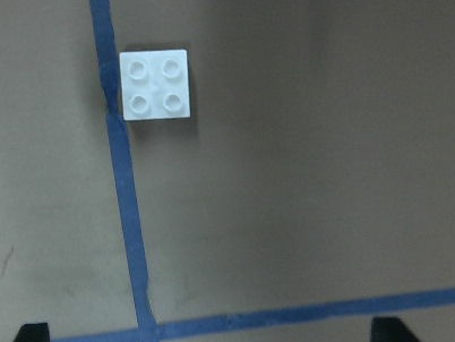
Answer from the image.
Give your best guess for how wide the small white studded plastic brick at <154, 76> is.
A. 20 millimetres
B. 32 millimetres
B
